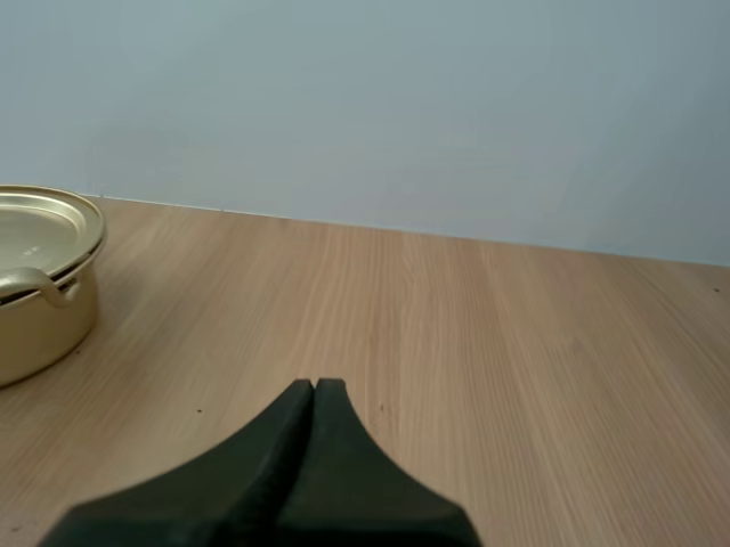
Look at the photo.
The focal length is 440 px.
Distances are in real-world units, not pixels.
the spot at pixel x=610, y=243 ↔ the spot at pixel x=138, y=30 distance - 52 centimeters
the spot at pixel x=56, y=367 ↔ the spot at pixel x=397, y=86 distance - 35 centimeters
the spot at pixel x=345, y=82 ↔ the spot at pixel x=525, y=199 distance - 22 centimeters
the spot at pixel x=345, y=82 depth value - 41 centimeters
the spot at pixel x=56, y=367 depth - 28 centimeters
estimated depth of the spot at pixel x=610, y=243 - 48 centimeters
